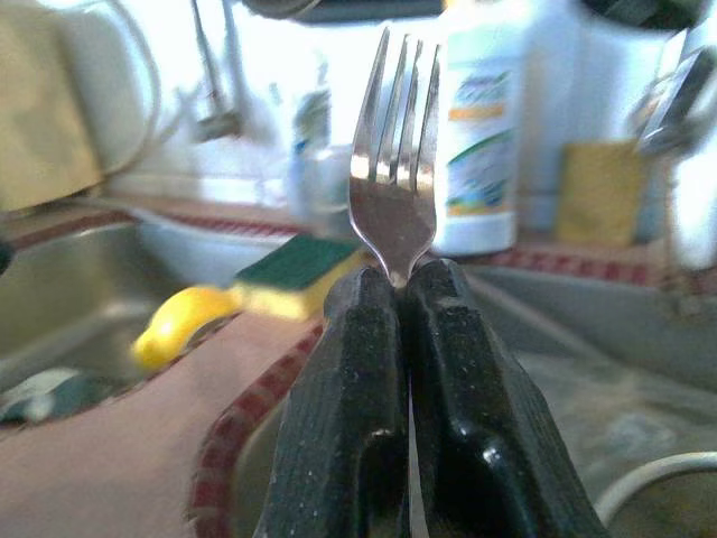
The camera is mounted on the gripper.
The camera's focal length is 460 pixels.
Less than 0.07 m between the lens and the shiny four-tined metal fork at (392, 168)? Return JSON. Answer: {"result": false}
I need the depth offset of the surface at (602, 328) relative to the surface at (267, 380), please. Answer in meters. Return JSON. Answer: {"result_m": 0.097}
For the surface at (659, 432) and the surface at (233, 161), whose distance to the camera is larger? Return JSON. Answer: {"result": "surface at (233, 161)"}
